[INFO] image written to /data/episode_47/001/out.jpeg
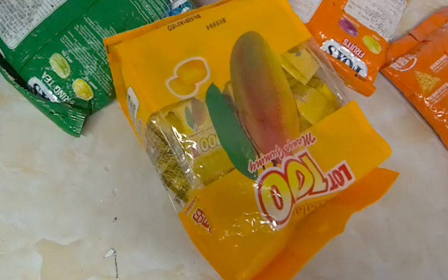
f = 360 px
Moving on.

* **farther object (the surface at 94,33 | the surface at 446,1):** The surface at 446,1
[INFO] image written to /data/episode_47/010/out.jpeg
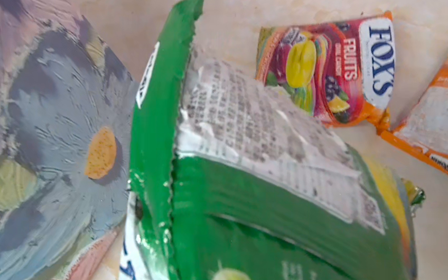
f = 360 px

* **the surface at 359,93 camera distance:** 33.4 centimetres
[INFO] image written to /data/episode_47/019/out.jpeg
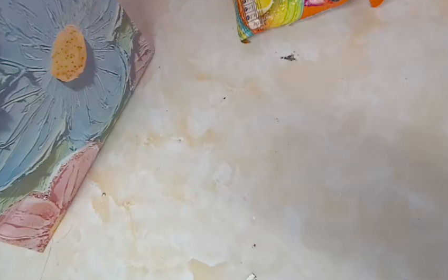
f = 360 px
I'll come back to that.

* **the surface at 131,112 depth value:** 34.0 centimetres
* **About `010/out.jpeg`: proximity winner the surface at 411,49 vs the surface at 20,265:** The surface at 20,265
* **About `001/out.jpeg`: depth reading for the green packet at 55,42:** 24.2 centimetres
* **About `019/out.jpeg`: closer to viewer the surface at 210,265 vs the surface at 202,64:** The surface at 210,265
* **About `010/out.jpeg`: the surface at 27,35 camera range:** 16.9 centimetres
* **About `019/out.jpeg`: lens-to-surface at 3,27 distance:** 17.5 centimetres
